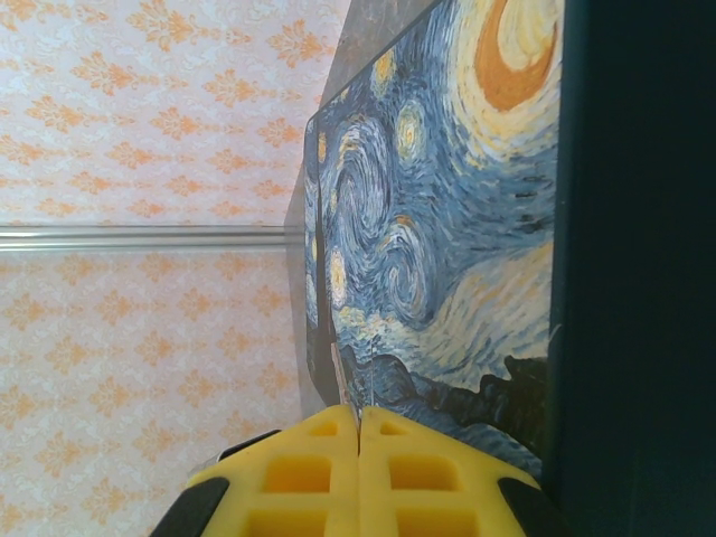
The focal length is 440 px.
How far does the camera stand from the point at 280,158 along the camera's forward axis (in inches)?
24.13

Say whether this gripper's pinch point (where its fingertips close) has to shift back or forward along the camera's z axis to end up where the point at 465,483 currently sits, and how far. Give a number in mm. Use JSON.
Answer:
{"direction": "back", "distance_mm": 29}

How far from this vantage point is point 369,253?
0.136 meters

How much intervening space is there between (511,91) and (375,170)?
0.061 m

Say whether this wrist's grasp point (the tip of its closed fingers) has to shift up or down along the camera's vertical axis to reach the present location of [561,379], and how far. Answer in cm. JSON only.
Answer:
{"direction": "up", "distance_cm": 1.8}

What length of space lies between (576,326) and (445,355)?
3.6cm

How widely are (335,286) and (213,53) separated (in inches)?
14.64

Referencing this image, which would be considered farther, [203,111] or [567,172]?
[203,111]

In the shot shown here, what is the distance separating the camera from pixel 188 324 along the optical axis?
0.733 m

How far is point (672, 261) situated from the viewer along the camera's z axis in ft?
0.220

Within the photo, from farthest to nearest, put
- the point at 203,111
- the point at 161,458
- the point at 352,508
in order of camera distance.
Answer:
the point at 161,458, the point at 203,111, the point at 352,508

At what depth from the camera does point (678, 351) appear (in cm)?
6.9

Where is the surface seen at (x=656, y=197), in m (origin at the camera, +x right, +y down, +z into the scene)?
(0.044, -0.010, 0.066)

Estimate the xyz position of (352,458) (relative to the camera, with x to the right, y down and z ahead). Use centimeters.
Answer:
(-0.2, 3.1, 7.0)

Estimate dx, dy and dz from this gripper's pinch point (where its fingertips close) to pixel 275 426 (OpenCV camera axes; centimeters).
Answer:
(-14.2, 23.0, 62.0)

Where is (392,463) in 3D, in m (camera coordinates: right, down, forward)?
(0.005, 0.032, 0.070)

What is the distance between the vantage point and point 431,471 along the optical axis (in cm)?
7.3

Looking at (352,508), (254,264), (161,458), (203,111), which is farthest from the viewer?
(254,264)

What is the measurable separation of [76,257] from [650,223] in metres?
0.832

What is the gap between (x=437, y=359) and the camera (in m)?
0.099

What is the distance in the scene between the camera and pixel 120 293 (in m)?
0.719

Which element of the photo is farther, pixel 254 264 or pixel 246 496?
pixel 254 264

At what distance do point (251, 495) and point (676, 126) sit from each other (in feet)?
0.268

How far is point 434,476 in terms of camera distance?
0.239 feet

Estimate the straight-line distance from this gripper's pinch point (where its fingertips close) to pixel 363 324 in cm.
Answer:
5.1

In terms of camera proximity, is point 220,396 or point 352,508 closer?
point 352,508

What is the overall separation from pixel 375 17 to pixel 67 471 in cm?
70.3
